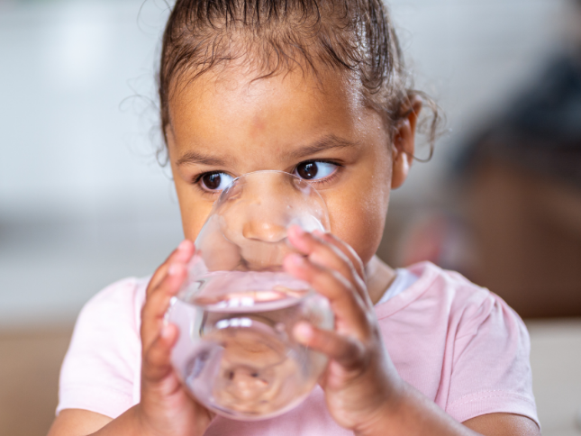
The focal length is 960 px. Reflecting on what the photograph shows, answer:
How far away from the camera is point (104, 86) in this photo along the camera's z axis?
3864 millimetres

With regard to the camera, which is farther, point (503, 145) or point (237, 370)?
point (503, 145)

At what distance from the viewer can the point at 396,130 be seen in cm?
72

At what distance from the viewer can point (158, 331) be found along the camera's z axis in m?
0.52

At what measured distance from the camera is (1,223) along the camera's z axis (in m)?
3.97

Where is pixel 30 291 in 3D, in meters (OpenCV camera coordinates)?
(-0.82, 0.23, 2.95)

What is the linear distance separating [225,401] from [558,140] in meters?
2.23

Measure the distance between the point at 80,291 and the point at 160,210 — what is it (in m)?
1.13

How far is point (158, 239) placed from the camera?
3.80m

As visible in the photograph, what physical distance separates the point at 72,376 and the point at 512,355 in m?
0.31

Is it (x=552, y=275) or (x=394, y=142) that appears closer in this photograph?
(x=394, y=142)

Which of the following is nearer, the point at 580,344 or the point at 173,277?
the point at 173,277

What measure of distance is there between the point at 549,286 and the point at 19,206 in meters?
2.21

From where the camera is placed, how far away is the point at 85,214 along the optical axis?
398 centimetres

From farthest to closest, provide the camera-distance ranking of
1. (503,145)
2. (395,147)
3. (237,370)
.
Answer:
(503,145) → (395,147) → (237,370)

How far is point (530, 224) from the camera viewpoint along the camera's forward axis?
2.71 m

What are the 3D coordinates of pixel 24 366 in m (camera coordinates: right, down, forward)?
(-0.65, 0.36, 2.30)

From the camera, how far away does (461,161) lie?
2.93 metres

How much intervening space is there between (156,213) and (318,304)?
358 centimetres

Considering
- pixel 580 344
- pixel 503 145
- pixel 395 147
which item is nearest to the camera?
pixel 395 147

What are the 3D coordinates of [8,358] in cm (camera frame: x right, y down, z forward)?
(-71, 35, 236)

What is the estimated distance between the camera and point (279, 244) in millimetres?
549

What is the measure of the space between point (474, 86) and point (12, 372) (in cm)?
242
